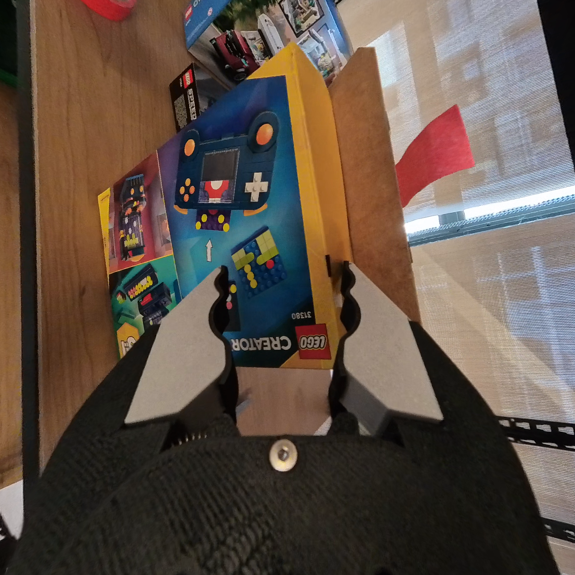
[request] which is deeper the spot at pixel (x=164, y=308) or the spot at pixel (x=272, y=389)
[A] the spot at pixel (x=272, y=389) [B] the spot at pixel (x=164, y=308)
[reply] [A] the spot at pixel (x=272, y=389)
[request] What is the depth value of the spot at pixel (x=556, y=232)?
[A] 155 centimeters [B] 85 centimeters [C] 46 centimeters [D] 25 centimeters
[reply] [C] 46 centimeters
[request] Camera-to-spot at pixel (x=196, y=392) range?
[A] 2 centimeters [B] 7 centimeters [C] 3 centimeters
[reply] [B] 7 centimeters
